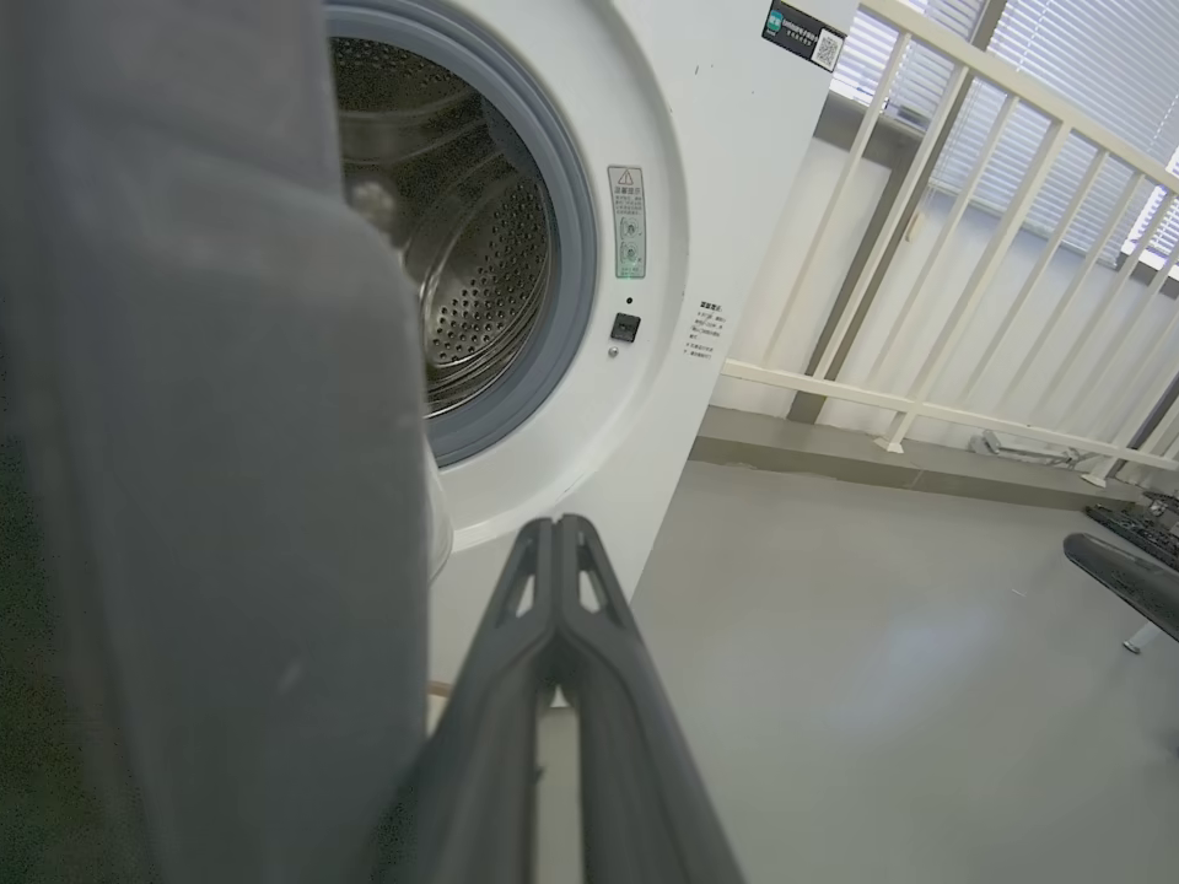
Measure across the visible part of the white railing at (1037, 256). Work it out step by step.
True size ≈ 69.7 cm
Endpoints: (960, 424), (1098, 124)
Size in pixels = sqrt((1098 - 960)^2 + (424 - 124)^2) = 330 px
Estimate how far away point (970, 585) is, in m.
1.179
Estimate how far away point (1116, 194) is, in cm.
129.0
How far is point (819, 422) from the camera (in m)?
1.615
